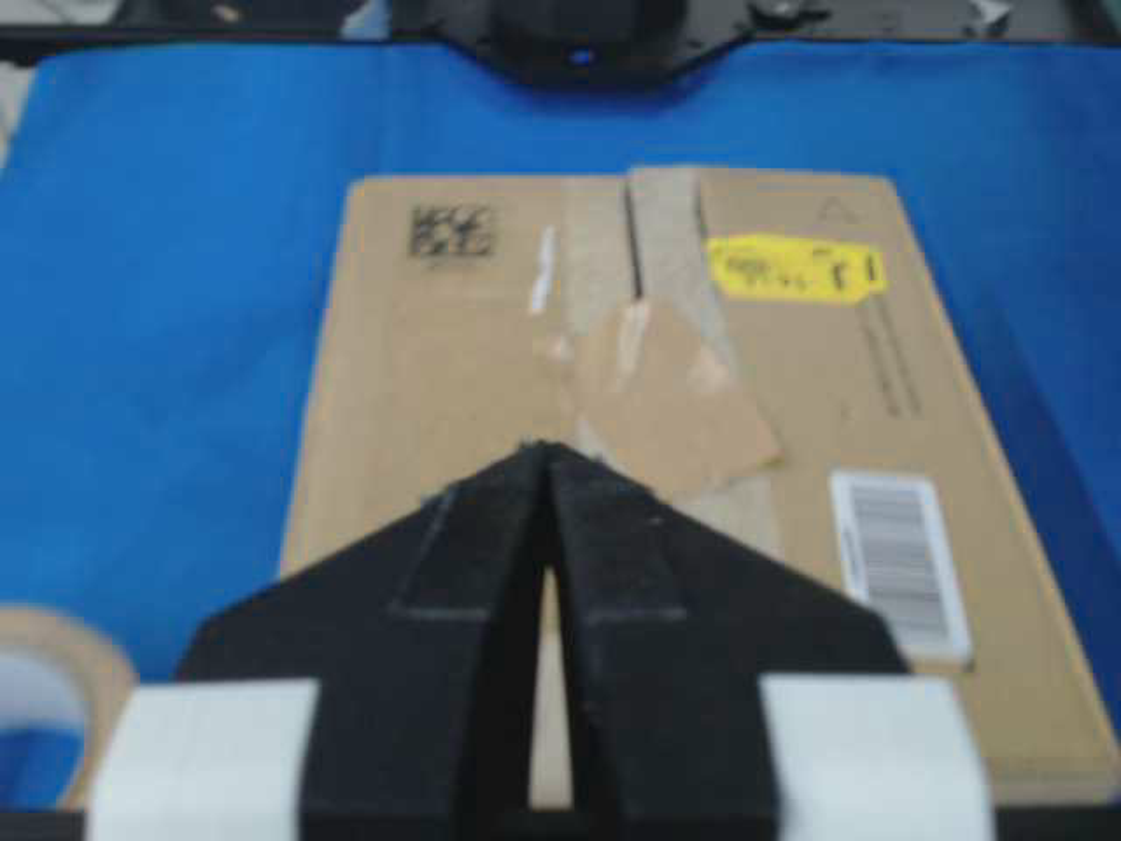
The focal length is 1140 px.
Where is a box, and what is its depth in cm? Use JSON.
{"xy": [783, 386], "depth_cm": 35.0}
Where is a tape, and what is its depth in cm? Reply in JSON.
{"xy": [67, 678], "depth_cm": 35.6}
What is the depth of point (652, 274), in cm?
38.5
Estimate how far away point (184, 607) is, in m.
0.42
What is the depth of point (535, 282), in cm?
38.5
